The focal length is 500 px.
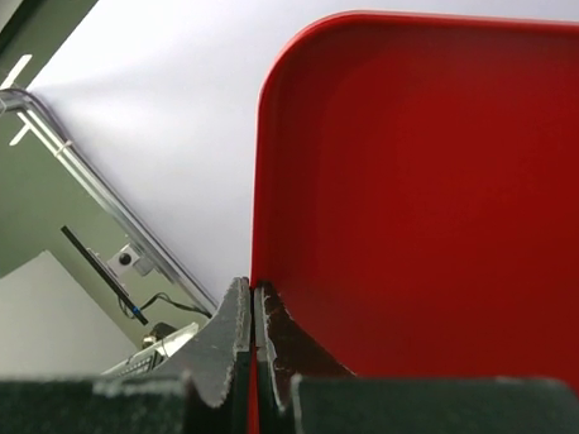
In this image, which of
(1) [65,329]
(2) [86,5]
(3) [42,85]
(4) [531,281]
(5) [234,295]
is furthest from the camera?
(1) [65,329]

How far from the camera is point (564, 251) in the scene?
139mm

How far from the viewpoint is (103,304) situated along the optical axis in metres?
3.171

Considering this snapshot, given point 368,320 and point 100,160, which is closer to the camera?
point 368,320

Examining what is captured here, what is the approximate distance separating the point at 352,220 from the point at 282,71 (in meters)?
0.043

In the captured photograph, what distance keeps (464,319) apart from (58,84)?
916 mm

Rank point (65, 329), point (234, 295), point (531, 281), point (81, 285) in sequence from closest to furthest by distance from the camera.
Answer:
1. point (234, 295)
2. point (531, 281)
3. point (65, 329)
4. point (81, 285)

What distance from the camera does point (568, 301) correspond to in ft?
0.479

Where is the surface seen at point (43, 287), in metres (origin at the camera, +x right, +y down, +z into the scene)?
(-1.527, 0.440, 2.968)

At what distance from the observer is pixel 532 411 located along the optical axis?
33mm

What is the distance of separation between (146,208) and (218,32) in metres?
0.352

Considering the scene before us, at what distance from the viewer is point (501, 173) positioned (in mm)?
131

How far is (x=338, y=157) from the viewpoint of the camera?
128 millimetres

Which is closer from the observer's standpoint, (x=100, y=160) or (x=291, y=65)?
(x=291, y=65)

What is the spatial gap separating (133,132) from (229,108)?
0.632 ft

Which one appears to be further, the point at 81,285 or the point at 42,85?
the point at 81,285

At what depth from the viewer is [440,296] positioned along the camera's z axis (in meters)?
0.144

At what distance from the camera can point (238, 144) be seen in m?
0.845

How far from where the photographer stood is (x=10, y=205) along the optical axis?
312.2cm

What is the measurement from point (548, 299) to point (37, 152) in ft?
10.832

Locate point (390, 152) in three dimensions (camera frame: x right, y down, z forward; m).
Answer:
(0.025, -0.016, 0.129)

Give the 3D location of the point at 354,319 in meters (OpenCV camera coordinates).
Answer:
(0.019, 0.030, 0.147)

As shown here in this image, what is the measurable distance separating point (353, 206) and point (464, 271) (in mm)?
38
